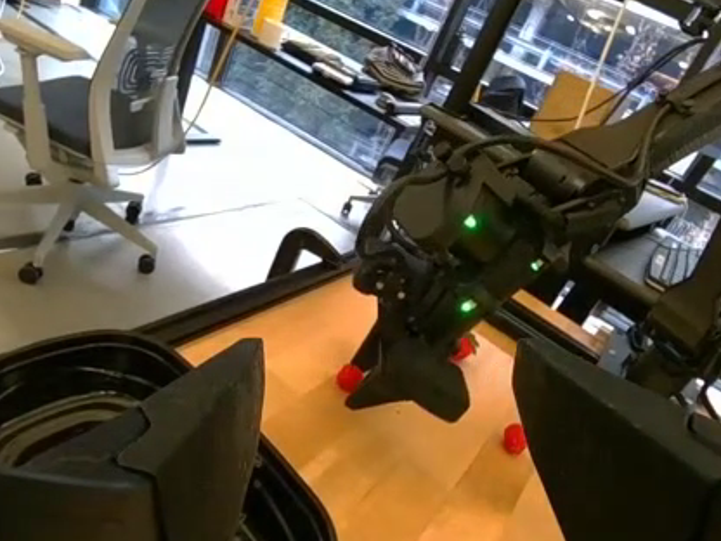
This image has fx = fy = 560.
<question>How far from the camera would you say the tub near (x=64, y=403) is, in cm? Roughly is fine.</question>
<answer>~35 cm</answer>
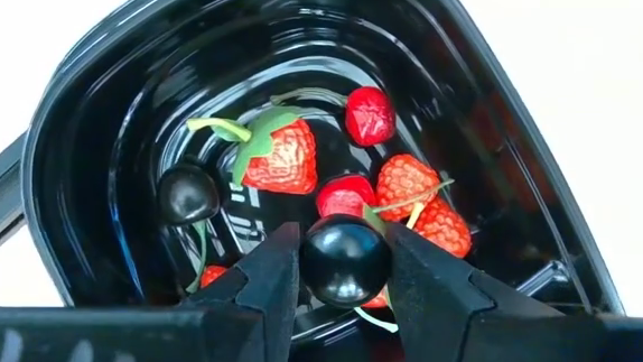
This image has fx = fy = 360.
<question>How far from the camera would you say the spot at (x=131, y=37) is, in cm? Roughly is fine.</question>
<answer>~10 cm</answer>
